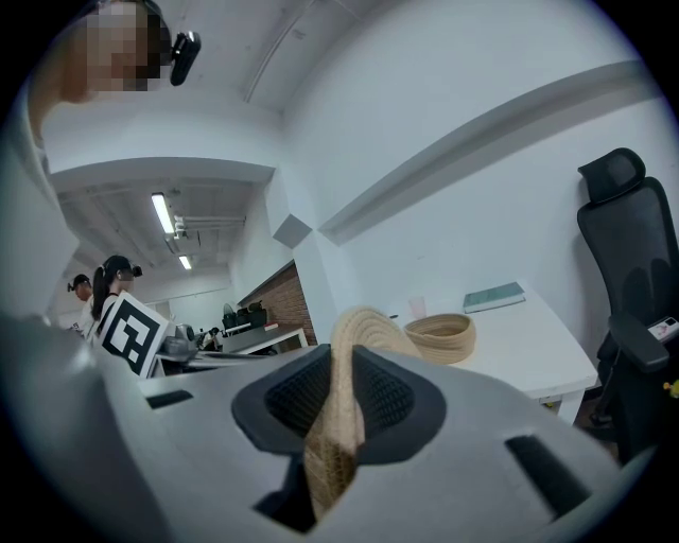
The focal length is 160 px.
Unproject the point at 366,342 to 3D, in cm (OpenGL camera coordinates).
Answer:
(2.2, -6.3, -12.5)

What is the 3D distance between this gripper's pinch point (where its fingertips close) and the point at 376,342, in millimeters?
48

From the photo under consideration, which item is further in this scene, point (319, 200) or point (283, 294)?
point (283, 294)

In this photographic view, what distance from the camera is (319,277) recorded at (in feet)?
3.854

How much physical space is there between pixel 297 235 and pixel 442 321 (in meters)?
1.143

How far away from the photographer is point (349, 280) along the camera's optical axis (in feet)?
3.962

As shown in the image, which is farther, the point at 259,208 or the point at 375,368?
the point at 259,208

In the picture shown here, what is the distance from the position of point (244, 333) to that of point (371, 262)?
196.8cm

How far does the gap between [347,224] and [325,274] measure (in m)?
0.397

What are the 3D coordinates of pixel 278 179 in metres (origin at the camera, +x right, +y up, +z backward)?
(-0.501, 0.708, -1.165)

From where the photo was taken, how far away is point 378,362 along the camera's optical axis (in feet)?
0.272

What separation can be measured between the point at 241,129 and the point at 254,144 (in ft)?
0.770

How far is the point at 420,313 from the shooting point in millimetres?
707

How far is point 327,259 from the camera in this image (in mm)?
1157

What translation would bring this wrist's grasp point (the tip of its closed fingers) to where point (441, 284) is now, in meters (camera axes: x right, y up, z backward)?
(0.535, -0.042, -0.638)

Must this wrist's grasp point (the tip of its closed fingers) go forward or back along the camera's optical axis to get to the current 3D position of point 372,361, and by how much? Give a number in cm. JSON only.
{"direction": "back", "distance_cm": 2.2}

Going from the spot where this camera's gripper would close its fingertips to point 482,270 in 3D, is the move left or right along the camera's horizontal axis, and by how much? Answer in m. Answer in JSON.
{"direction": "right", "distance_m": 0.663}

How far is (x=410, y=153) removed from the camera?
0.604m

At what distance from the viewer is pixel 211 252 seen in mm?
4338

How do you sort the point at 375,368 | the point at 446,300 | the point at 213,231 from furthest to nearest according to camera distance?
the point at 213,231 → the point at 446,300 → the point at 375,368

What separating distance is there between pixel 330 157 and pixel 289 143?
0.734 metres

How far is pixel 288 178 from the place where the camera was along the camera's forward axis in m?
1.143

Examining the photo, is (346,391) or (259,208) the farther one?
(259,208)

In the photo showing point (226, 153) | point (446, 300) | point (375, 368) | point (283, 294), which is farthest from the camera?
point (283, 294)

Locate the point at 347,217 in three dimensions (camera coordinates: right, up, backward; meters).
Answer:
(0.054, 0.346, -1.111)

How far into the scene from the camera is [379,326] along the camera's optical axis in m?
0.138

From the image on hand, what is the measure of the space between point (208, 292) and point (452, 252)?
658.6cm
